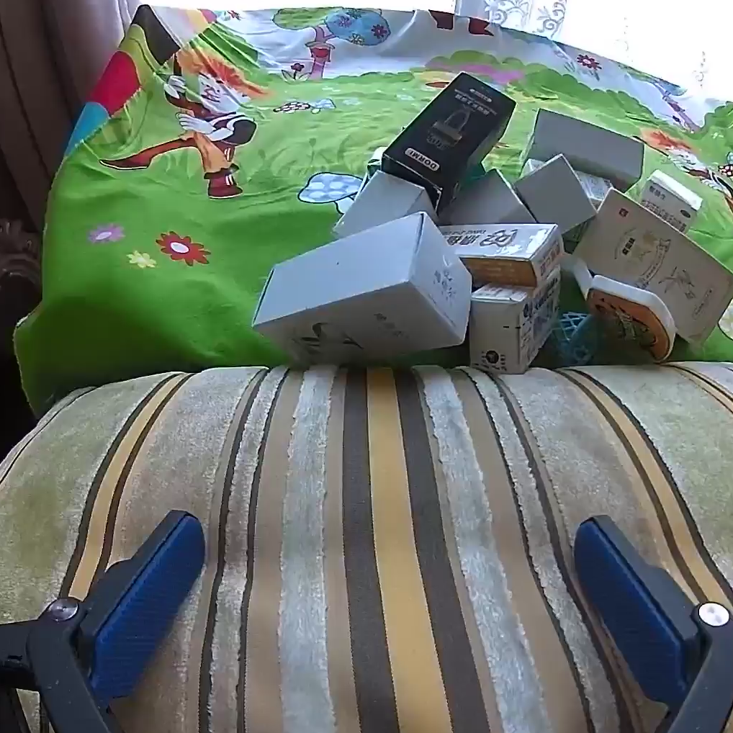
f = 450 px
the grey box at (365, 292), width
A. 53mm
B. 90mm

A

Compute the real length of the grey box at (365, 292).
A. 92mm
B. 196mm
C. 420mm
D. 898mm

A

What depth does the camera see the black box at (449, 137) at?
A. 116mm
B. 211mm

B

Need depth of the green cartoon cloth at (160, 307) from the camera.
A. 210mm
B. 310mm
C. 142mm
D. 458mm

A

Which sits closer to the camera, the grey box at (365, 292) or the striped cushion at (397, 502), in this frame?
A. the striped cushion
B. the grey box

A

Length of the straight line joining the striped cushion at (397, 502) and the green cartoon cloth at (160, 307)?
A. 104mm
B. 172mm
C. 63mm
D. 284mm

B

